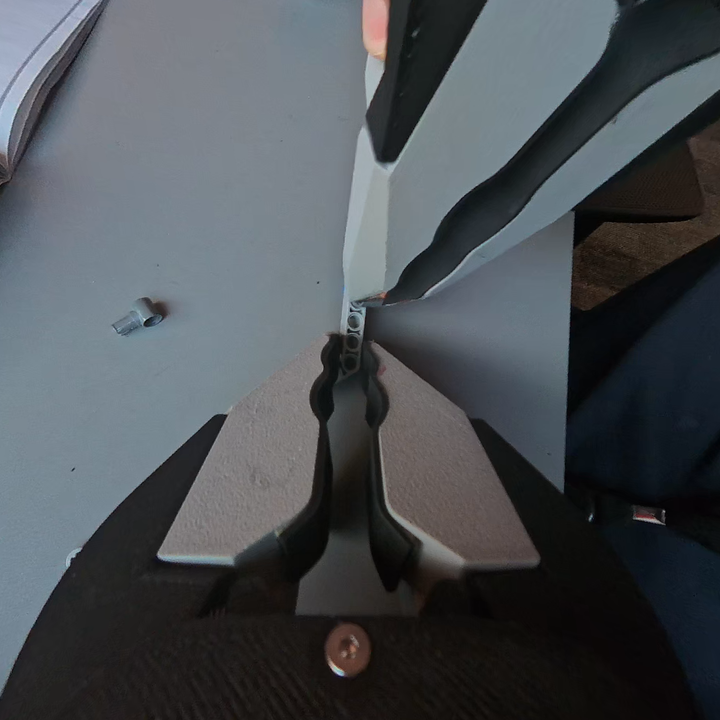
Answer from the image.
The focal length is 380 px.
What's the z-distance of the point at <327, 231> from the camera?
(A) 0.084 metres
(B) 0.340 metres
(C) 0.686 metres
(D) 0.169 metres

D

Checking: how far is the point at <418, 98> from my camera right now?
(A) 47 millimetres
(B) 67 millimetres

B

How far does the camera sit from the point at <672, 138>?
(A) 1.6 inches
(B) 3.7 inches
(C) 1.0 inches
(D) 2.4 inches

B

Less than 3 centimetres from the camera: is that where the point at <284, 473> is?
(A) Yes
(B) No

B

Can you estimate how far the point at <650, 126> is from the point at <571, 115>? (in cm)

1.9 centimetres

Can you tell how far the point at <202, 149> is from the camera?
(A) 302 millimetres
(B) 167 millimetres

B

